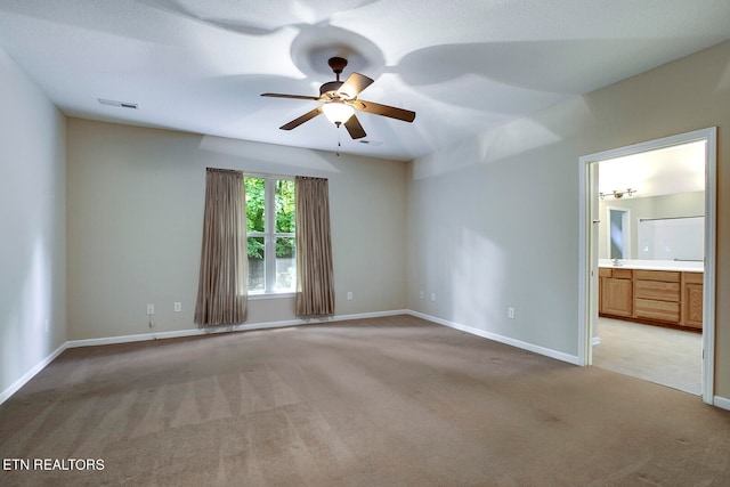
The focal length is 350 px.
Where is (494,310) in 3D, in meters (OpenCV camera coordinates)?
(1.67, 0.87, 4.52)

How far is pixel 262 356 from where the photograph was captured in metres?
3.84

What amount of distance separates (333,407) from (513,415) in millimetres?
1293

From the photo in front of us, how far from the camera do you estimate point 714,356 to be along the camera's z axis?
2.63 meters

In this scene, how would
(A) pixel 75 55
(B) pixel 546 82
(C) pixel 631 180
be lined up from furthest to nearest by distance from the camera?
1. (C) pixel 631 180
2. (B) pixel 546 82
3. (A) pixel 75 55

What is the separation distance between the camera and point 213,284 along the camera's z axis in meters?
4.77

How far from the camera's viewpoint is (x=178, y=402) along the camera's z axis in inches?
107

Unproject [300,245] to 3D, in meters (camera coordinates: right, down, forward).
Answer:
(-0.99, 0.03, 5.36)

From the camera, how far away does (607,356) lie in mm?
3768

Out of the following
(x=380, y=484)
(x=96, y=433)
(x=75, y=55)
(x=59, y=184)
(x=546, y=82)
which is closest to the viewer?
(x=380, y=484)

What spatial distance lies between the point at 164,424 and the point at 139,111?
3.32 metres

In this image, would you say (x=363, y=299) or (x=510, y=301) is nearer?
(x=510, y=301)

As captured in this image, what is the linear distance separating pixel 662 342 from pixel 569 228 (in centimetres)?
211

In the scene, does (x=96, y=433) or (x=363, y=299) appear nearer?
(x=96, y=433)

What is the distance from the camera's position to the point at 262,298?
5176 mm

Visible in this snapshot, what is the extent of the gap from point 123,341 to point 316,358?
2.57 m

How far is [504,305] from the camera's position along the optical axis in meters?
4.37

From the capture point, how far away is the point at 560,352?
372cm

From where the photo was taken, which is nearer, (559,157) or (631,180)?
(559,157)

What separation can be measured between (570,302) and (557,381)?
3.02ft

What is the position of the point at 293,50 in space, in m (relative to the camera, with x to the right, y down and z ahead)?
(-0.54, -1.47, 2.67)

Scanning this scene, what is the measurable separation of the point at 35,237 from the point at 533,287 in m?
5.14

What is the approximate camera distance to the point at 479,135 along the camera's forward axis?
15.6 feet
